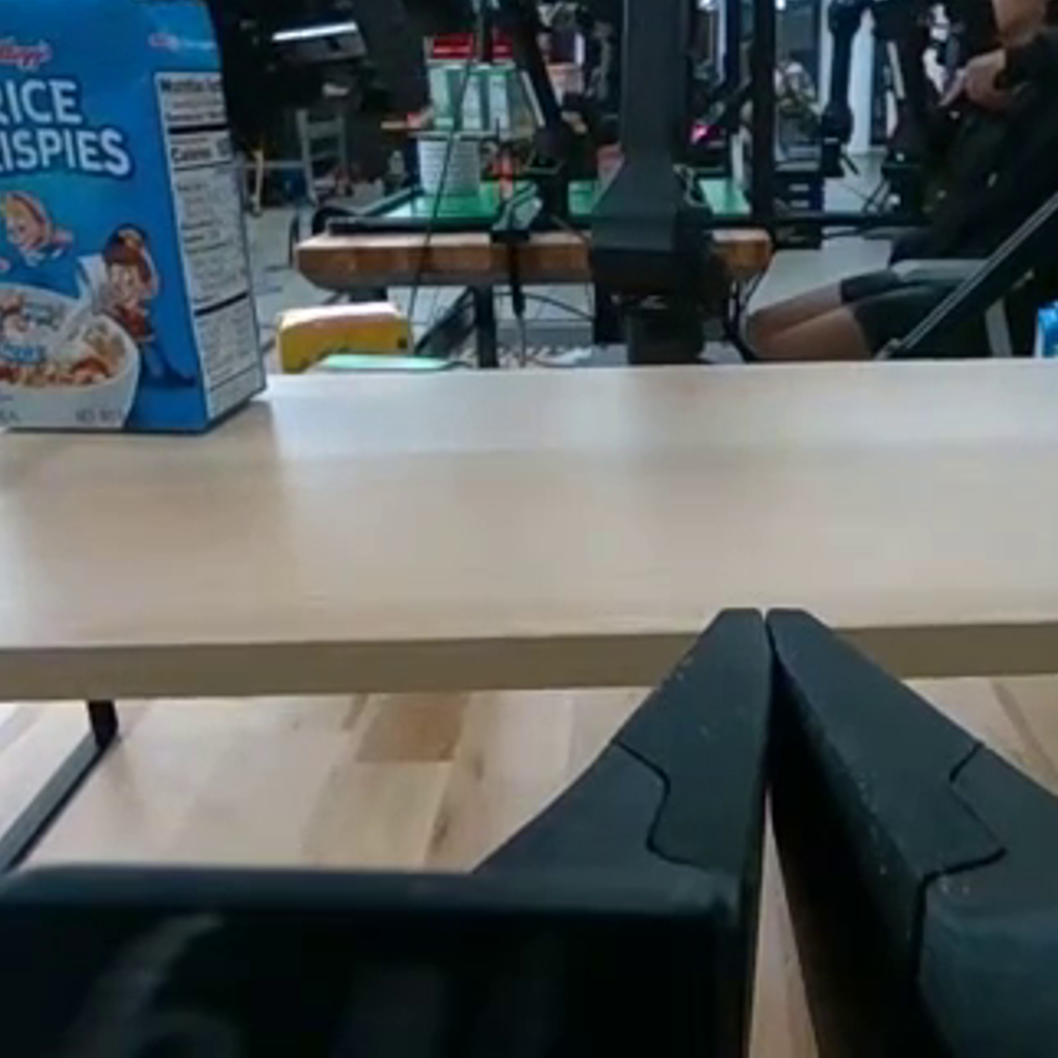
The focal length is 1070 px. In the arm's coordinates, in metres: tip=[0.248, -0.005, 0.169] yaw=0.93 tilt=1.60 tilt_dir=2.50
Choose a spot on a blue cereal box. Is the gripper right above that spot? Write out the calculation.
Blue cereal box: at (54, 67)
Going straight down, the gripper lands at: (777, 971)
Error right in the image ≈ -0.174 m
Error up in the image ≈ 0.202 m
Image right, in the arm's axes = (cos(yaw), sin(yaw)) = (cos(0.93), sin(0.93)) = (0.598, 0.802)
Image up, in the arm's axes = (-sin(yaw), cos(yaw)) = (-0.802, 0.598)
Move = error right · image right + error up · image up = -0.174 · (0.598, 0.802) + 0.202 · (-0.802, 0.598) = (-0.266, -0.019) m
New position = tip + move = (0.248, -0.005) + (-0.266, -0.019) = (-0.018, -0.024) m
Length of the move = √((-0.266)² + (-0.019)²) = 0.267 m
Lined up (within 0.02 m)? 0.267 ≥ 0.02, so no
